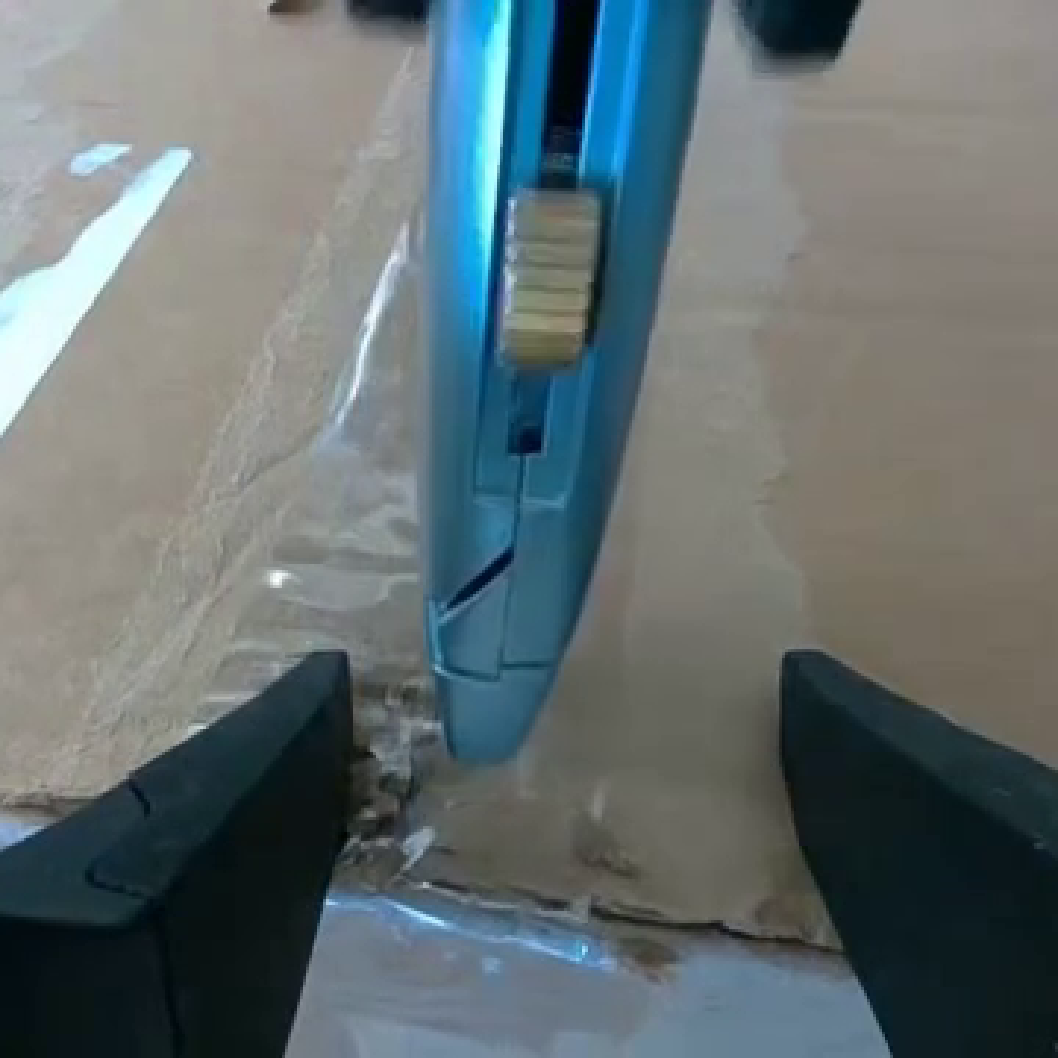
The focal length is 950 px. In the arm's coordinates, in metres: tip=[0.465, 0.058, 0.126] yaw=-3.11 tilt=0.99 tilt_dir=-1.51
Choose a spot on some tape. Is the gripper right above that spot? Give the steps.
Tape: pixel (383, 636)
Where the gripper would land: (565, 703)
Gap right in the image ≈ -0.024 m
Gap up in the image ≈ 0.015 m
Image right, in the arm's axes = (cos(yaw), sin(yaw)) = (cos(-3.11), sin(-3.11)) = (-1.000, -0.032)
Image up, in the arm's axes = (-sin(yaw), cos(yaw)) = (0.032, -1.000)
Move = gap right × image right + gap up × image up = -0.024 × (-1.000, -0.032) + 0.015 × (0.032, -1.000) = (0.024, -0.014) m
New position = tip + move = (0.465, 0.058) + (0.024, -0.014) = (0.489, 0.044) m
Distance to move = √(0.024² + (-0.014)²) = 0.028 m
Lined up (within 0.02 m)? 0.028 ≥ 0.02, so no
